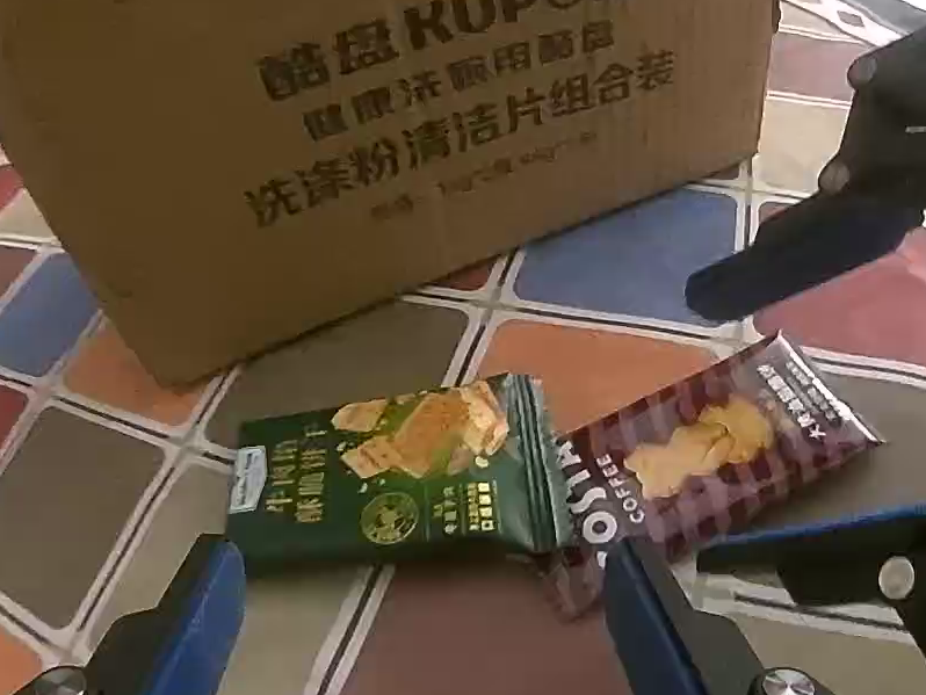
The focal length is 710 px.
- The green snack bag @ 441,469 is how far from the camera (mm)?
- It's roughly 172 mm from the lens.
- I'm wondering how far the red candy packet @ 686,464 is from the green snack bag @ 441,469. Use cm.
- Around 6.0 cm.
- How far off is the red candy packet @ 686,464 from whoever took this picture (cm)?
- 16.4 cm or so.
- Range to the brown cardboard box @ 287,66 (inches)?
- 6.3 in.
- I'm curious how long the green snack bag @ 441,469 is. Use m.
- Estimated 0.084 m.
